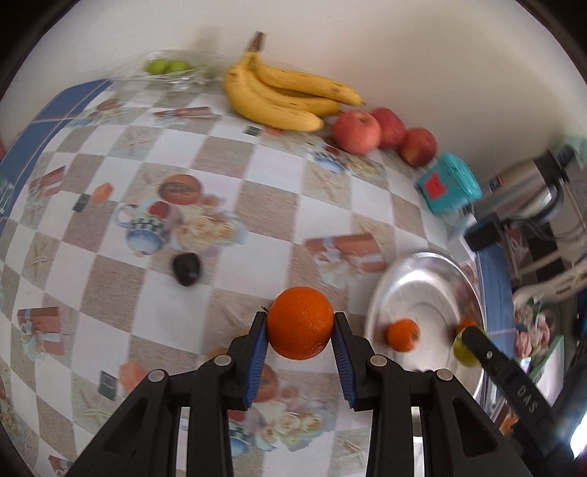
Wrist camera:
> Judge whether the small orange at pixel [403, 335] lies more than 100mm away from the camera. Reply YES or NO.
YES
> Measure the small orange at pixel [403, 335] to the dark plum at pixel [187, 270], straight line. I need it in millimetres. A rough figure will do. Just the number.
209
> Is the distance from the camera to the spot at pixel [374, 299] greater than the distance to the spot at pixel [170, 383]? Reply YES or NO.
YES
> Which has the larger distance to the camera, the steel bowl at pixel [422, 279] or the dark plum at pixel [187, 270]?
steel bowl
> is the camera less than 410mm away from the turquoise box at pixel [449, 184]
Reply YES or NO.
YES
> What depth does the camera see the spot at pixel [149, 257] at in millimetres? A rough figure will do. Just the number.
179
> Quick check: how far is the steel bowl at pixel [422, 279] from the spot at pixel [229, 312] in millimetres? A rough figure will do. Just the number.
235
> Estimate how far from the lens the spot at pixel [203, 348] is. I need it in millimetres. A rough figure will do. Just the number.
168
